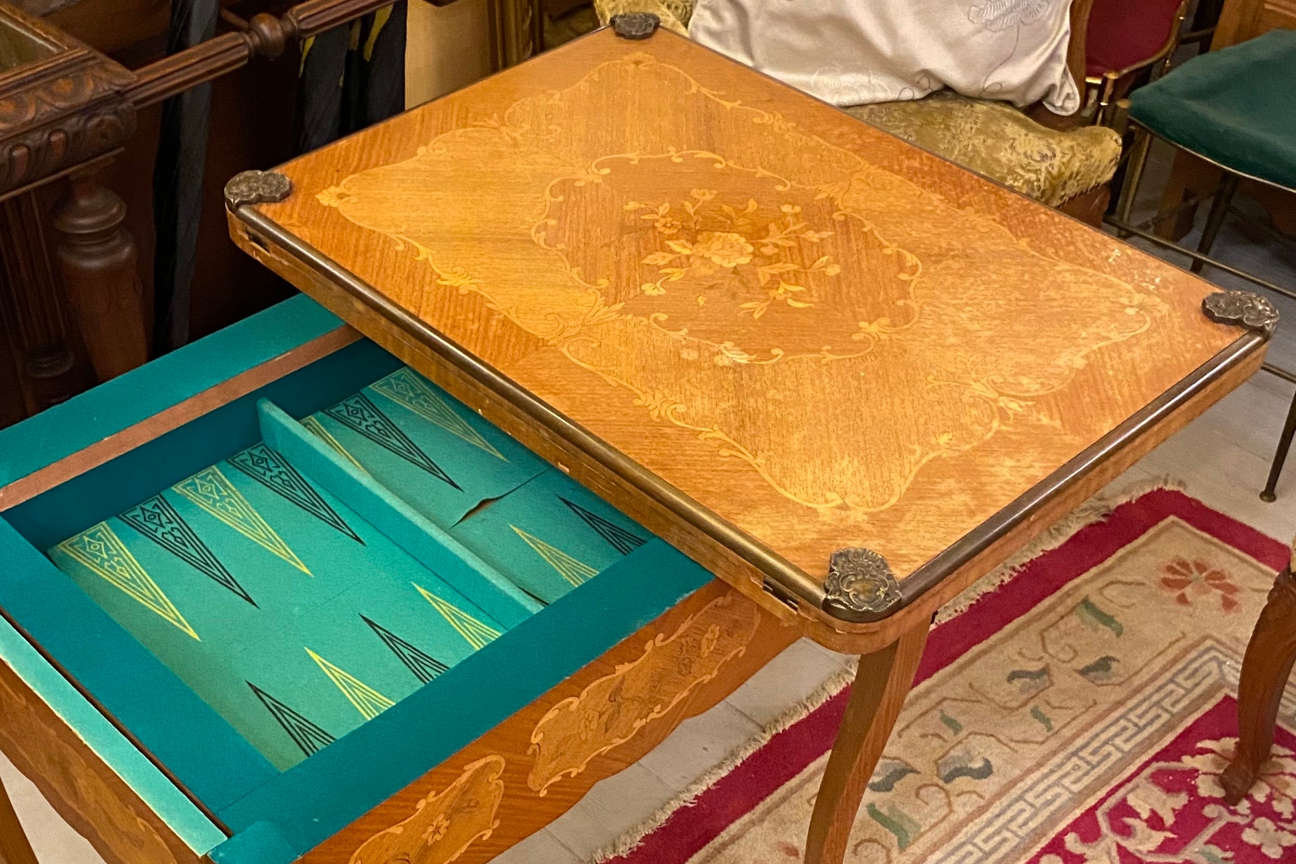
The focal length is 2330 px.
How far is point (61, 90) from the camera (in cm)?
186.7
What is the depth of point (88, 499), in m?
1.724
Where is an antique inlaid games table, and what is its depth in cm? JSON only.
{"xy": [509, 507], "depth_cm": 177.2}
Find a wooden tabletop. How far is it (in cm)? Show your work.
Location: (753, 293)
Endpoints: (286, 166), (1235, 380)
Size in the image = √((1235 - 286)² + (380 - 166)²) = 973 px
Actual size ≈ 75.9 cm
Depth = focal length · actual size / size in the image = 2330 · 75.9 / 973 = 181.8 cm
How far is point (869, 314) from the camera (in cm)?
179.7
